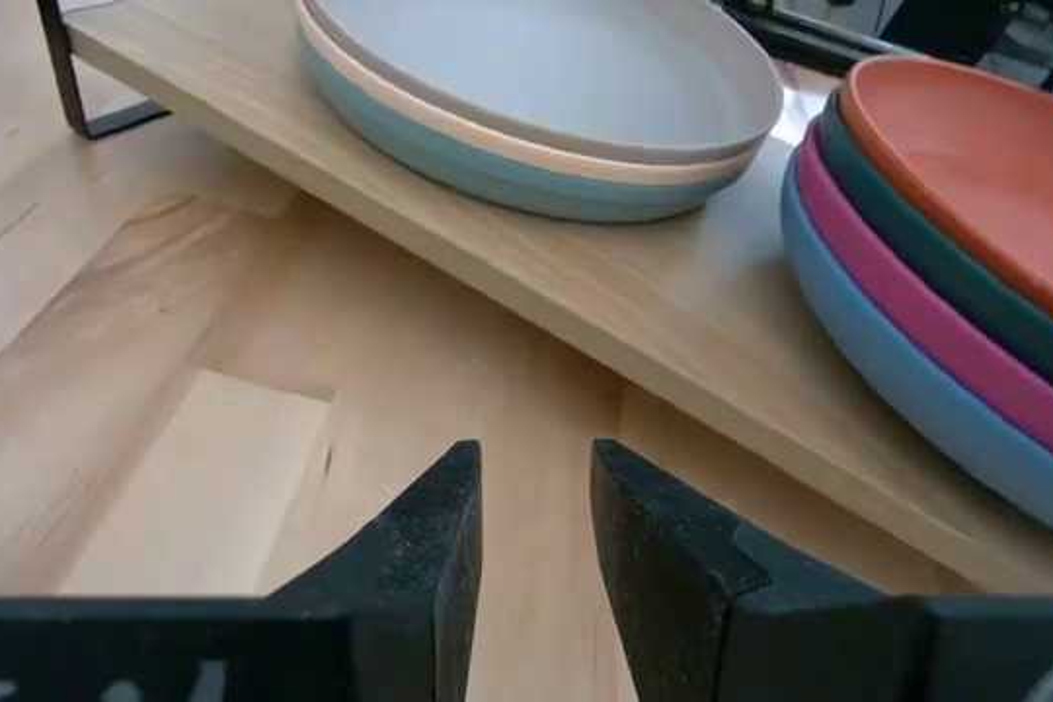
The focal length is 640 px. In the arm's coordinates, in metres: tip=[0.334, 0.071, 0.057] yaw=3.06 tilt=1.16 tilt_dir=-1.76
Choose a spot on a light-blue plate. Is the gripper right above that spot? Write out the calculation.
Light-blue plate: pixel (1018, 468)
Spot straight below the gripper: (456, 634)
Offset right in the picture ≈ 0.113 m
Offset up in the picture ≈ 0.018 m
Picture right, in the arm's axes = (cos(yaw), sin(yaw)) = (cos(3.06), sin(3.06)) = (-0.997, 0.082)
Picture up, in the arm's axes = (-sin(yaw), cos(yaw)) = (-0.082, -0.997)
Move = offset right × picture right + offset up × picture up = 0.113 × (-0.997, 0.082) + 0.018 × (-0.082, -0.997) = (-0.114, -0.009) m
Target = tip + move = (0.334, 0.071) + (-0.114, -0.009) = (0.220, 0.062) m
Length of the move = √((-0.114)² + (-0.009)²) = 0.114 m
Lined up (within 0.02 m)? 0.114 ≥ 0.02, so no
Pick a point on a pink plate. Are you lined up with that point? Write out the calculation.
Pink plate: pixel (952, 342)
Spot straight below the gripper: (456, 634)
Offset right in the picture ≈ 0.092 m
Offset up in the picture ≈ 0.037 m
Picture right, in the arm's axes = (cos(yaw), sin(yaw)) = (cos(3.06), sin(3.06)) = (-0.997, 0.082)
Picture up, in the arm's axes = (-sin(yaw), cos(yaw)) = (-0.082, -0.997)
Move = offset right × picture right + offset up × picture up = 0.092 × (-0.997, 0.082) + 0.037 × (-0.082, -0.997) = (-0.095, -0.029) m
Target = tip + move = (0.334, 0.071) + (-0.095, -0.029) = (0.239, 0.042) m
Length of the move = √((-0.095)² + (-0.029)²) = 0.099 m
Lined up (within 0.02 m)? 0.099 ≥ 0.02, so no
